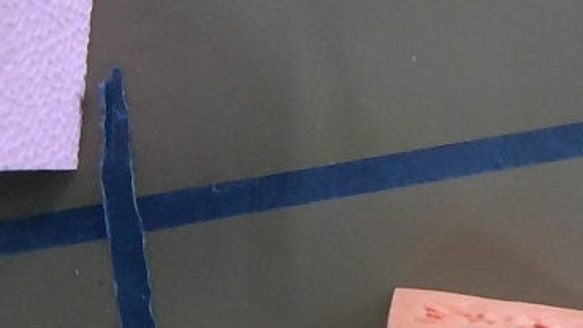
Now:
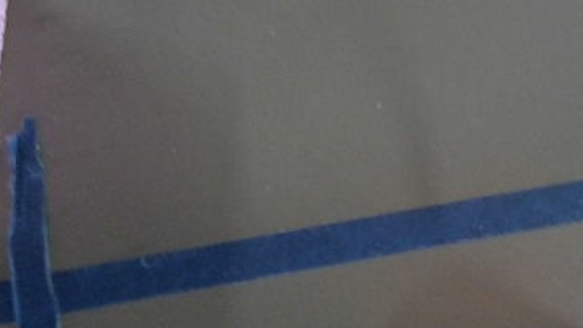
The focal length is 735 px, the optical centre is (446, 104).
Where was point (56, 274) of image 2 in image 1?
[141, 199]
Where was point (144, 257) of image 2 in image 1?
[216, 185]
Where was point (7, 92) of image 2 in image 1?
[96, 46]
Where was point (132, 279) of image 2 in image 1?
[205, 203]
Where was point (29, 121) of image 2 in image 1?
[116, 70]
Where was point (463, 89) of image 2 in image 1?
[485, 44]
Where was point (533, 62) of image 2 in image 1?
[545, 21]
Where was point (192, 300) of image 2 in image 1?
[256, 221]
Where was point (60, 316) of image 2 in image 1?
[145, 233]
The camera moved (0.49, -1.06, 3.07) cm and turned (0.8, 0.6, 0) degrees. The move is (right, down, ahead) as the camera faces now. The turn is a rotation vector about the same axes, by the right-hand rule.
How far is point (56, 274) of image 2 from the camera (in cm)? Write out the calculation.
Match in image 1: (141, 199)
Lens distortion: small
Without the rotation = (141, 199) rotated by (-0.8, -0.6, 0) degrees = (131, 210)
Parallax in x = 131 - 56 = 75 px
Pixels from centre = 131 - 446 = -315 px
Depth = (focal length · move right - pixels from centre · move ahead) / parallax = (735 · 0.49 - (-315) · 3.07) / 75 = (360.15 - (-967.05)) / 75 = 1327.2 / 75 = 17.7 cm
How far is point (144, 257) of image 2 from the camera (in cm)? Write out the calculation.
Match in image 1: (216, 185)
Lens distortion: small
Without the rotation = (216, 185) rotated by (-0.8, -0.6, 0) degrees = (207, 196)
Parallax in x = 207 - 144 = 63 px
Pixels from centre = 207 - 446 = -239 px
Depth = (focal length · move right - pixels from centre · move ahead) / parallax = (735 · 0.49 - (-239) · 3.07) / 63 = (360.15 - (-733.73)) / 63 = 1093.88 / 63 = 17.4 cm
